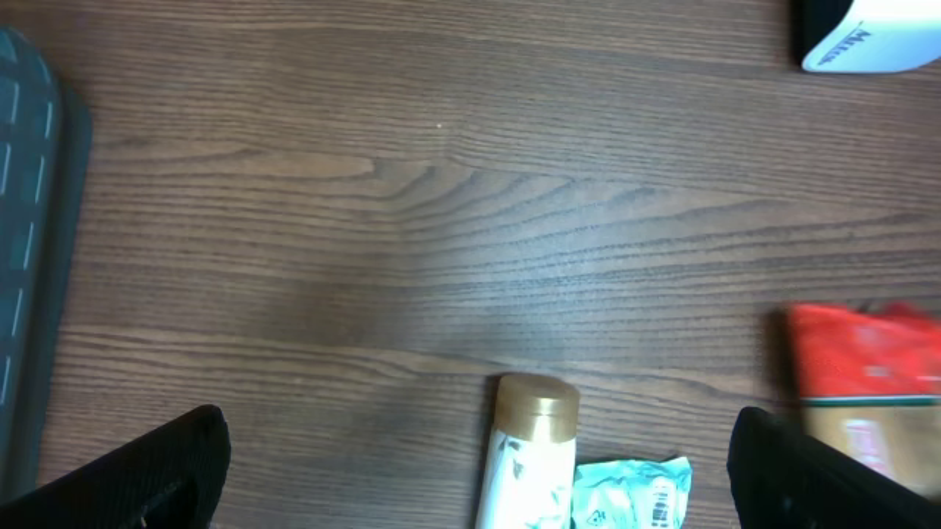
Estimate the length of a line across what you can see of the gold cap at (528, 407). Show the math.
True size ≈ 4.5 cm
Edges: (496, 403), (576, 413)
Apparent size = √((576 - 496)² + (413 - 403)²) = 81 px
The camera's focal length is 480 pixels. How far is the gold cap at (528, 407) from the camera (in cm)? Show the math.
Depth = focal length · true size / apparent size = 480 · 4.5 / 81 = 26.7 cm
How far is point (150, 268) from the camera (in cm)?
30.2
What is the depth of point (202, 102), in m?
0.309
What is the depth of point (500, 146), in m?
0.315
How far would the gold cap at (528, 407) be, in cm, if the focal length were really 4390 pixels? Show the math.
Depth = focal length · true size / apparent size = 4390 · 4.5 / 81 = 243.9 cm
